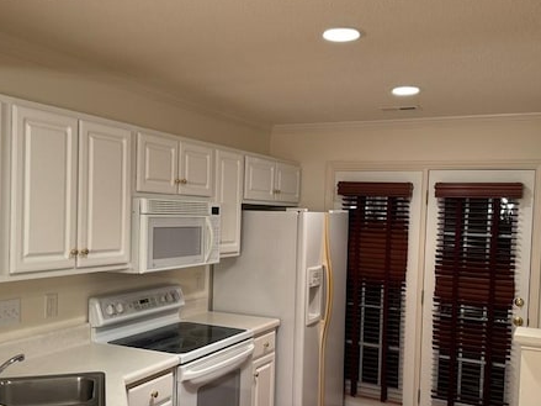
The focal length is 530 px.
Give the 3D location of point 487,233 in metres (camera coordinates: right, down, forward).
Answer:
(1.58, 0.23, 3.84)

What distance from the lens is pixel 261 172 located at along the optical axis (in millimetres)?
3916

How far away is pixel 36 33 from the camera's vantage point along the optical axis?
7.84 feet

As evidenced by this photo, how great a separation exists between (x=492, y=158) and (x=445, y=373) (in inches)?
64.9

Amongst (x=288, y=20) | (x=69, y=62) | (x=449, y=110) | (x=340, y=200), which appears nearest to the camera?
(x=288, y=20)

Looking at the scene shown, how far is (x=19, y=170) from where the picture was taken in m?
2.16

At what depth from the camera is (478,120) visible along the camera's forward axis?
12.7 ft

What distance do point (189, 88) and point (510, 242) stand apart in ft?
8.10

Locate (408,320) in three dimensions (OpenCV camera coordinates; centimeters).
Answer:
(109, 92, 412)

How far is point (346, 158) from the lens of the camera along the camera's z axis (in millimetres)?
4364

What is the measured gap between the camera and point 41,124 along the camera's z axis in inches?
88.5

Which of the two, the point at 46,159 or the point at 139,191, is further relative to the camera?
the point at 139,191

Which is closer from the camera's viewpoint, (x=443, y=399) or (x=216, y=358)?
(x=216, y=358)

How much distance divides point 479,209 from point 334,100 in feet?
4.57

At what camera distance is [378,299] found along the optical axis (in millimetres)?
4245

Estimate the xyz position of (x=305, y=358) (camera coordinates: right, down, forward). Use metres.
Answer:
(0.24, 1.08, 3.64)

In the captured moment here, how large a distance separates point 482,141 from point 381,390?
6.84 feet

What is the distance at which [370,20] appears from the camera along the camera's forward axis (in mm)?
2026

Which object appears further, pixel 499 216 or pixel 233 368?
pixel 499 216

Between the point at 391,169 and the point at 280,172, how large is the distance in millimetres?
878

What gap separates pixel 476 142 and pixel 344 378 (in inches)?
84.1

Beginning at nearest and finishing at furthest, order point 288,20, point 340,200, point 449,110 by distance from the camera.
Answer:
1. point 288,20
2. point 449,110
3. point 340,200

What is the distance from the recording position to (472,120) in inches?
153
